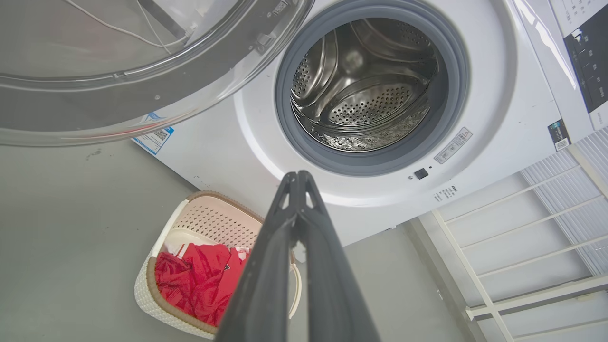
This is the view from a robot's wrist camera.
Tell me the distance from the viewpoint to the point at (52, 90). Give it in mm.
206 millimetres.
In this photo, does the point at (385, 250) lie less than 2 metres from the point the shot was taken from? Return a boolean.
true
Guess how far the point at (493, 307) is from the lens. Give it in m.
1.359 metres or so.
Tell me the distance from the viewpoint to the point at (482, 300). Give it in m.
About 1.438 metres from the camera.
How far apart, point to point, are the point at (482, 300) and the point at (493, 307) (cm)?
About 8.0 centimetres, straight-line.
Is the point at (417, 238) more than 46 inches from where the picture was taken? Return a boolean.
true
